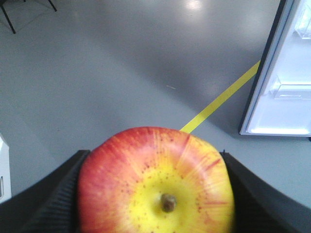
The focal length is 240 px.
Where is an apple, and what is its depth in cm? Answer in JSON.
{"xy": [155, 180], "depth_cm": 9.5}
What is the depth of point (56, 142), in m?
1.363
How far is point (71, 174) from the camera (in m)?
0.092
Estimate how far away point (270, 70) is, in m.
0.895
